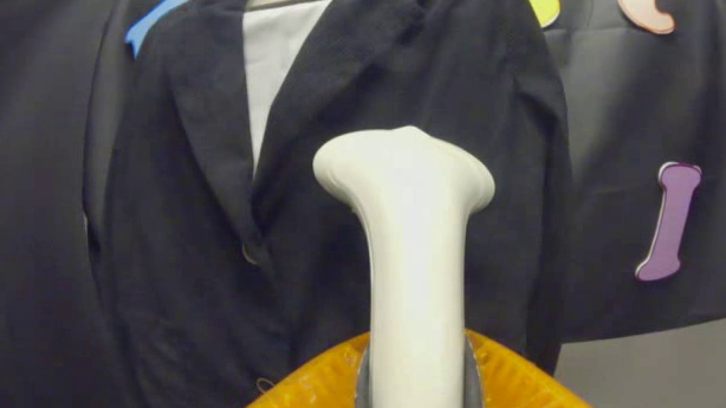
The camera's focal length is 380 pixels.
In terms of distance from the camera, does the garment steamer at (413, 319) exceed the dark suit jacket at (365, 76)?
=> no
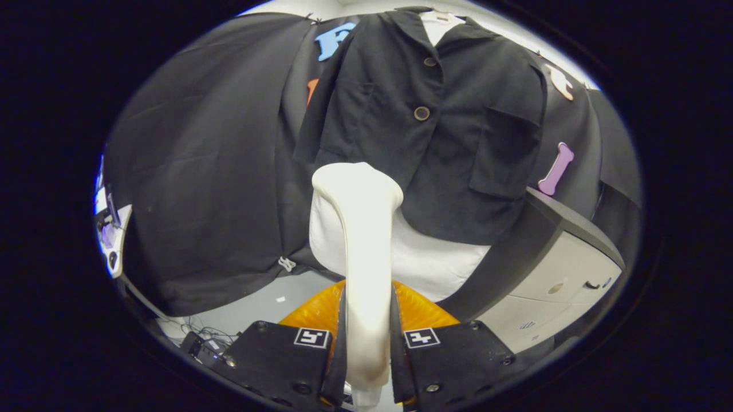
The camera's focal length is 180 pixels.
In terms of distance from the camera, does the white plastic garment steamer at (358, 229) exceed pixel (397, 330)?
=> yes
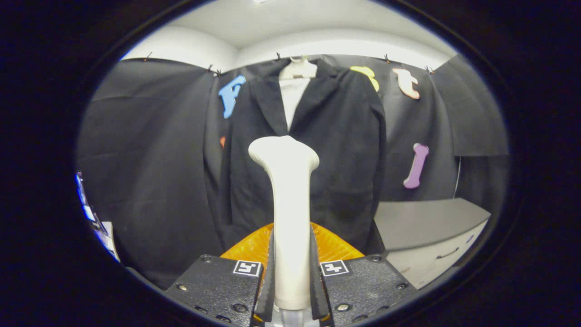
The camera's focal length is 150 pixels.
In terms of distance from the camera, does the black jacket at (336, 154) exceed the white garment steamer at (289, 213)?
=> yes
